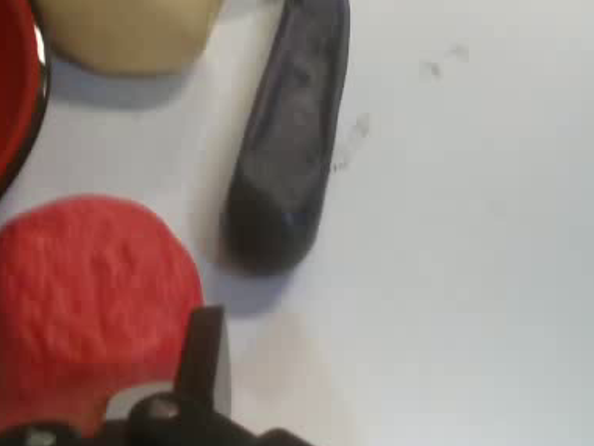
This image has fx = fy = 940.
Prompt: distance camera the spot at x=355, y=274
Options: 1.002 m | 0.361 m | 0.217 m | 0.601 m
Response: 0.361 m

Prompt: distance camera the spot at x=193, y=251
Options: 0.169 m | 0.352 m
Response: 0.352 m

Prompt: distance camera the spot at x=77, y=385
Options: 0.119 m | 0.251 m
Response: 0.251 m

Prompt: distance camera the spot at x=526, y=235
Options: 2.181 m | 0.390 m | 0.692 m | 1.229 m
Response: 0.390 m

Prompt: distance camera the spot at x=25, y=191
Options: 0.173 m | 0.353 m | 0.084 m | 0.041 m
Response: 0.353 m

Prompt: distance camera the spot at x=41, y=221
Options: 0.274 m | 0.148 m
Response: 0.274 m

